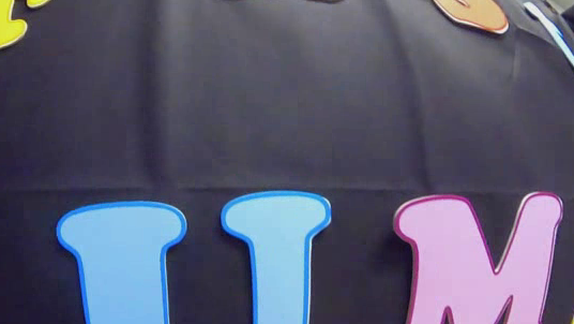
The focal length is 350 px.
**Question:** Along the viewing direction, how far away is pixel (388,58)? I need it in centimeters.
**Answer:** roughly 47.8 cm

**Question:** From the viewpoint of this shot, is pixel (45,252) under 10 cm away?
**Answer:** no

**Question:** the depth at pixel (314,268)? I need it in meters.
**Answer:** roughly 0.398 m

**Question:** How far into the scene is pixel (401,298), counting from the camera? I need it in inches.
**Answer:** roughly 15.8 in

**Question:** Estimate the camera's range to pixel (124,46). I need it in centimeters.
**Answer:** roughly 41.3 cm

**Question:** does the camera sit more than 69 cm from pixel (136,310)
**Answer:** no

